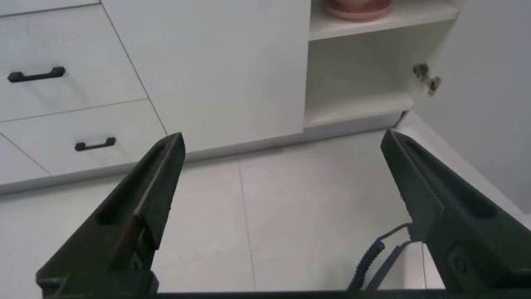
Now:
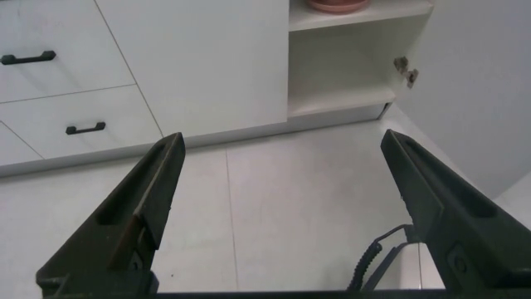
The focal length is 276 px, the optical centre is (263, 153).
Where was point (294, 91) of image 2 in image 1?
[311, 101]
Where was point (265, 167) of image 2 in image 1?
[280, 179]
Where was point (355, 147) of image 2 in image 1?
[372, 157]
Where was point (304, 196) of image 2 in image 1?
[322, 210]
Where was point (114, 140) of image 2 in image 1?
[124, 155]
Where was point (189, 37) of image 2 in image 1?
[204, 50]
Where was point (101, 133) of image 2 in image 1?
[111, 148]
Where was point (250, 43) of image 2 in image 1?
[267, 54]
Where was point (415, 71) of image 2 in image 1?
[437, 79]
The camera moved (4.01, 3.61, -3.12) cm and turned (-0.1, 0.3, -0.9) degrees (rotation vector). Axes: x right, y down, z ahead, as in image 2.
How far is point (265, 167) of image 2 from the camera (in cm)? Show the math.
In image 1: (280, 179)
Lens distortion: small
With the camera's turn undone = (280, 179) rotated by (0.1, -0.3, 0.9) degrees = (278, 179)
Disparity in x = 278 - 265 = 13 px
Pixels from centre = 278 - 263 = 15 px
Depth = (focal length · move right - pixels from centre · move ahead) / disparity = (276 · 4.01 - 15 · (-3.12)) / 13 = (1106.76 - (-46.8)) / 13 = 1153.56 / 13 = 88.7 cm
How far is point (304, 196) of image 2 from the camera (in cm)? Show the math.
In image 1: (322, 210)
Lens distortion: small
With the camera's turn undone = (322, 210) rotated by (0.1, -0.3, 0.9) degrees = (320, 210)
Disparity in x = 320 - 304 = 16 px
Pixels from centre = 320 - 263 = 57 px
Depth = (focal length · move right - pixels from centre · move ahead) / disparity = (276 · 4.01 - 57 · (-3.12)) / 16 = (1106.76 - (-177.84)) / 16 = 1284.6 / 16 = 80.3 cm
